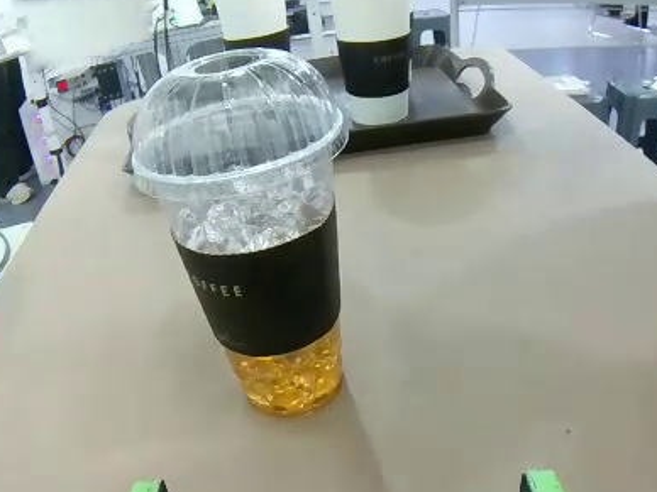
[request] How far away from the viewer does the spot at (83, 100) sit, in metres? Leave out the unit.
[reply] 2.913
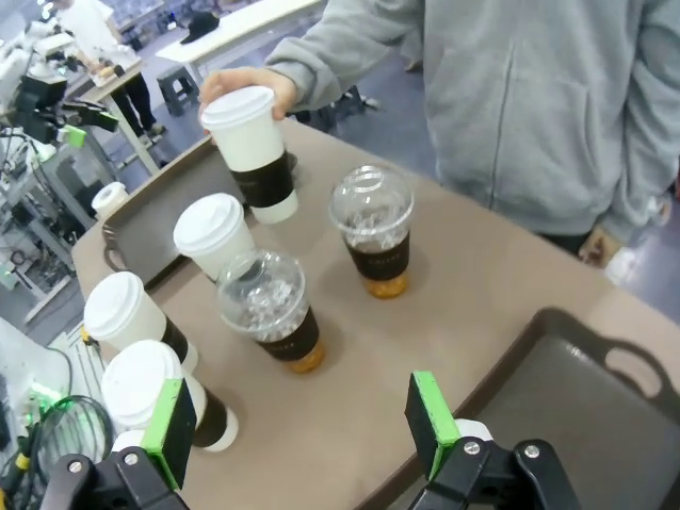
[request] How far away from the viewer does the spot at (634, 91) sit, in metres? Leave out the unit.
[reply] 0.374
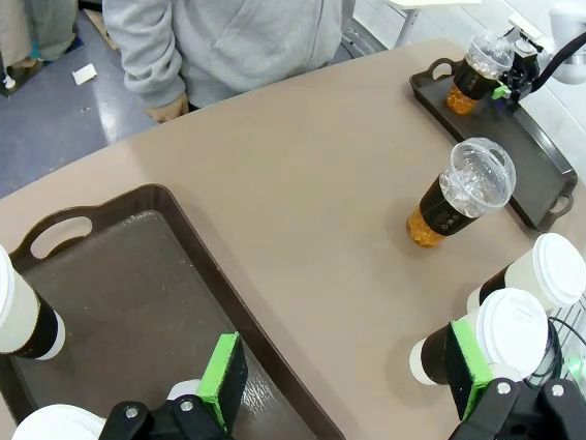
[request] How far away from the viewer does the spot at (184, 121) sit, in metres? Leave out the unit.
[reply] 0.520
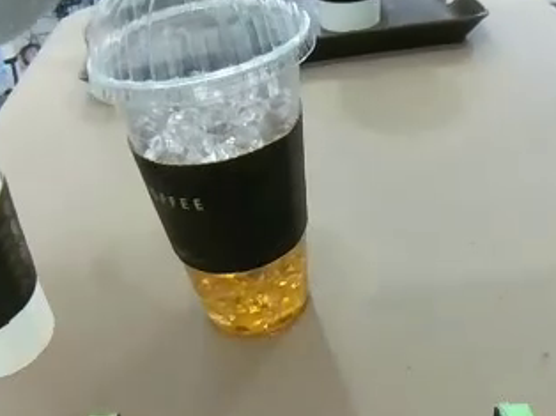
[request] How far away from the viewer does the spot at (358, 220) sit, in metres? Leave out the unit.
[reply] 0.379
